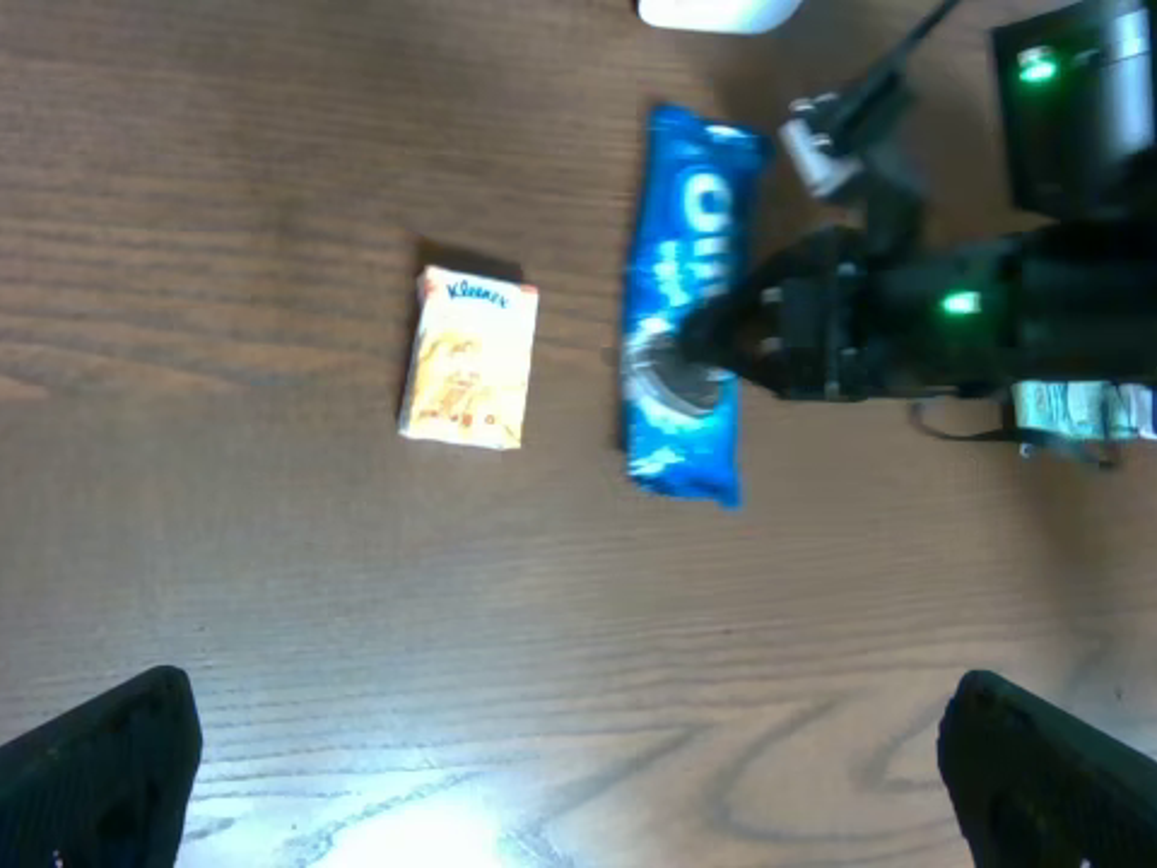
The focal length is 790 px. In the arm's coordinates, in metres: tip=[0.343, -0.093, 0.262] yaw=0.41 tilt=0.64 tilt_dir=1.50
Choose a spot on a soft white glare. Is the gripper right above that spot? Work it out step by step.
Soft white glare: pixel (439, 830)
Going straight down, the gripper lands at: (366, 566)
Offset right in the image ≈ 0.036 m
Offset up in the image ≈ -0.118 m
Image right, in the arm's axes = (cos(yaw), sin(yaw)) = (cos(0.41), sin(0.41)) = (0.917, 0.399)
Image up, in the arm's axes = (-sin(yaw), cos(yaw)) = (-0.399, 0.917)
Move = offset right × image right + offset up × image up = 0.036 × (0.917, 0.399) + (-0.118) × (-0.399, 0.917) = (0.080, -0.094) m
New position = tip + move = (0.343, -0.093) + (0.080, -0.094) = (0.423, -0.187) m
Length of the move = √(0.080² + (-0.094)²) = 0.123 m
Lined up (within 0.02 m)? 0.123 ≥ 0.02, so no
